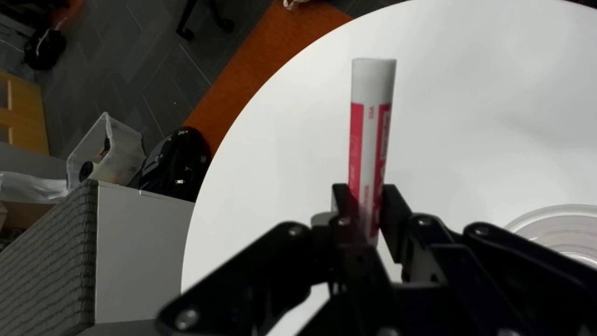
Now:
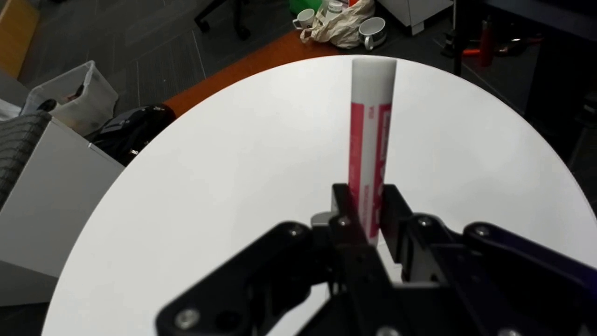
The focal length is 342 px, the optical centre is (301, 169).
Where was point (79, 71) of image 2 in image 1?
[99, 125]
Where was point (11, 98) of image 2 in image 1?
[54, 175]
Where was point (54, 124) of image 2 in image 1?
[103, 187]
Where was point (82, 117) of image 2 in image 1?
[119, 167]
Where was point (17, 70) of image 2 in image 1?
[46, 146]
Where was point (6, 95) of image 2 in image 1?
[49, 174]
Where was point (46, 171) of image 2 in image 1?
[116, 232]
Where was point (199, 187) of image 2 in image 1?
[270, 209]
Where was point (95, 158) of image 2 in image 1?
[150, 202]
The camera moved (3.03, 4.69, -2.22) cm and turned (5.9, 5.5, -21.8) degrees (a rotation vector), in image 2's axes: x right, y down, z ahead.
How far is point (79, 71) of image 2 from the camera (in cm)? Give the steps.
Same point in image 1: (99, 125)
Lens distortion: small
Without the rotation = (99, 125) rotated by (-5.9, -5.5, 21.8) degrees = (84, 77)
Shift in y = 77 - 71 = 6 px, too small to triangulate
Depth ≈ 187.4 cm
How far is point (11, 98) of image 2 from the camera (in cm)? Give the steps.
Same point in image 1: (54, 175)
Lens distortion: small
Without the rotation = (54, 175) rotated by (-5.9, -5.5, 21.8) degrees = (13, 106)
Shift in y = 106 - 98 = 8 px, too small to triangulate
Depth ≈ 183.0 cm
